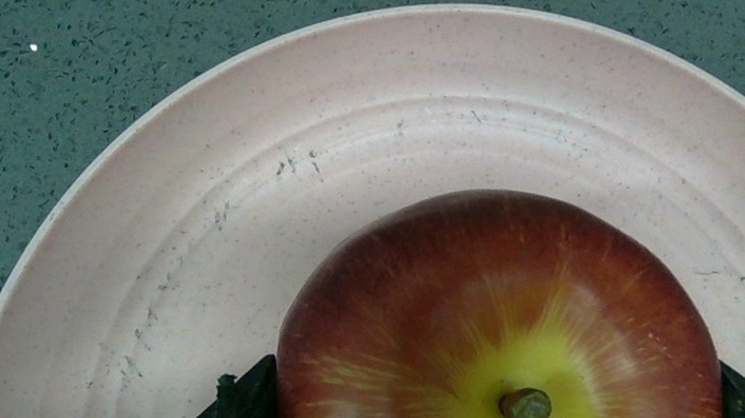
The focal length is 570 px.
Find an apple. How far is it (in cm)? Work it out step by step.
Pixel: (499, 372)
Edge pixels: (280, 401), (719, 401)
Size in the image = 719 - 280 = 439 px
Physical size ≈ 6.6 cm
Distance from the camera = focal length × physical size / size in the image = 570 × 6.6 / 439 = 8.6 cm
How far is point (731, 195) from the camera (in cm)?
15.8
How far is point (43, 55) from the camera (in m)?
0.19
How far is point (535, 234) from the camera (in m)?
0.09
